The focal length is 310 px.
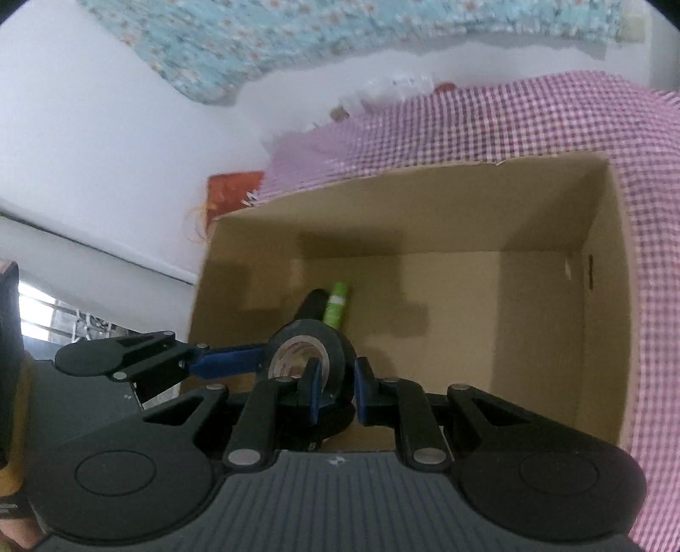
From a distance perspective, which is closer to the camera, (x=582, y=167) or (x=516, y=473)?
(x=516, y=473)

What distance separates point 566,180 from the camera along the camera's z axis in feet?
0.445

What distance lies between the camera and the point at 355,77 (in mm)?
735

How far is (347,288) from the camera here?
308 mm

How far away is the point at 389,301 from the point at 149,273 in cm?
86.1

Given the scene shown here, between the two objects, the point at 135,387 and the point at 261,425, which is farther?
the point at 135,387

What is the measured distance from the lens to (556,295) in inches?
7.75

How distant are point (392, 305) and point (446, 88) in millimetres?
693

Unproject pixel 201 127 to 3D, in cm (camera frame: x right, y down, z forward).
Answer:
(-41.2, -49.3, 81.8)

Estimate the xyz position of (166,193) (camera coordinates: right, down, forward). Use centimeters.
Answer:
(-47.3, -26.5, 76.6)

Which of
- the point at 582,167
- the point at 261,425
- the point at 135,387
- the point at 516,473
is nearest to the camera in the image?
the point at 516,473

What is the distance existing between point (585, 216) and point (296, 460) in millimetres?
214

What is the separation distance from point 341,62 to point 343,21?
149mm

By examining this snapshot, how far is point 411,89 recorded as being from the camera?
713 mm

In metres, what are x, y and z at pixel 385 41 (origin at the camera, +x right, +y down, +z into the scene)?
(0.118, -0.594, 0.585)

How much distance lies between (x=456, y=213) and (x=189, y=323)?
23.8 centimetres

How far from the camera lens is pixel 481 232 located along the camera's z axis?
21.3 cm

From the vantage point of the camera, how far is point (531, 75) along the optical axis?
553 mm

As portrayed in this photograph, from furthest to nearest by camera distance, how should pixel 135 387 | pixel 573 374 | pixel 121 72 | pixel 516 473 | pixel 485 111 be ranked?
pixel 121 72 > pixel 485 111 > pixel 573 374 > pixel 135 387 > pixel 516 473

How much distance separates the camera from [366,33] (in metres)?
0.566

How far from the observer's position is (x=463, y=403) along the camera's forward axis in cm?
7.7

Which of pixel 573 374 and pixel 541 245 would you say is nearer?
pixel 573 374

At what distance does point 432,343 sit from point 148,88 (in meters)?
0.973
